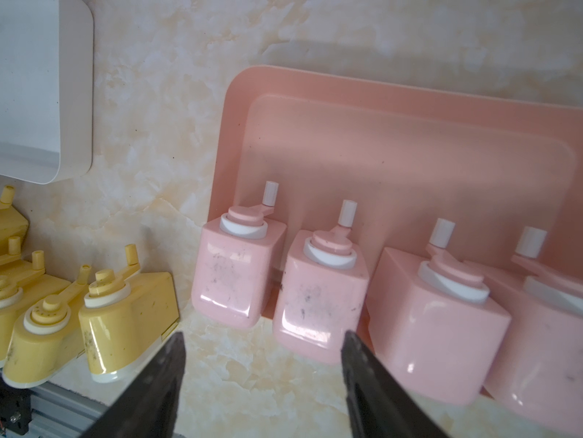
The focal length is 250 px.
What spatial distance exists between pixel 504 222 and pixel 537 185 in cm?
3.2

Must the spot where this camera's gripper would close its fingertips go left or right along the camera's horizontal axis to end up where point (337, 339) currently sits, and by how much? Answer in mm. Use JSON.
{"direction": "right", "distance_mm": 39}

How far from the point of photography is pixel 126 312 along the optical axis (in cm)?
19.8

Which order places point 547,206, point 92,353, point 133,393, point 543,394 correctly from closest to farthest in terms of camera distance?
point 133,393 < point 543,394 < point 92,353 < point 547,206

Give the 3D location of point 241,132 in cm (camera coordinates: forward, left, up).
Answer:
(22.0, 4.7, 7.5)

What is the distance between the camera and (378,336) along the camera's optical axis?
180 millimetres

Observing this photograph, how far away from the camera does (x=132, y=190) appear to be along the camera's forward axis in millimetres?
252

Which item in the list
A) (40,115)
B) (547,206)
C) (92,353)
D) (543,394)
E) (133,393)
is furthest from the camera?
(40,115)

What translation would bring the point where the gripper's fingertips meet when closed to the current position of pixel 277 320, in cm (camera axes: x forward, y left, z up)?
(7.3, 0.0, -1.7)

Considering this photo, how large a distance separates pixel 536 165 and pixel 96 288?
1.174 feet

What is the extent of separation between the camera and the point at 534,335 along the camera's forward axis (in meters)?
0.151

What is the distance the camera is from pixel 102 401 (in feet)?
1.025

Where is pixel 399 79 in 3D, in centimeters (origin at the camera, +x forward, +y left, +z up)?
(20.5, -8.6, 10.5)

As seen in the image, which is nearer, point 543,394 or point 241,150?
point 543,394

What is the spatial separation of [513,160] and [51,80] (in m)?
0.451

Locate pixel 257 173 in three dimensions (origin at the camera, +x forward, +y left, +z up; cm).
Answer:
(23.0, 3.4, 4.1)

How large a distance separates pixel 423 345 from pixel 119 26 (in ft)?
1.188

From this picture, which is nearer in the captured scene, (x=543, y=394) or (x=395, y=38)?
(x=543, y=394)

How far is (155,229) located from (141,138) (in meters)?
0.093

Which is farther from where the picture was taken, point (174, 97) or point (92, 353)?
point (174, 97)

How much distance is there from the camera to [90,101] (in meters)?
0.239

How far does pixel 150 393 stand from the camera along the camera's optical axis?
0.063 meters

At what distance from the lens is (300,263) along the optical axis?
15.8 centimetres

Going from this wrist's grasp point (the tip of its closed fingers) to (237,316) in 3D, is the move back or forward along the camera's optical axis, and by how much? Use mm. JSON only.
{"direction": "forward", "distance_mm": 72}

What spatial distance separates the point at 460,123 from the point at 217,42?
0.708ft

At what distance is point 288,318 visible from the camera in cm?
16.5

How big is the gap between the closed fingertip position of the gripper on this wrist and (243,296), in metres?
0.073
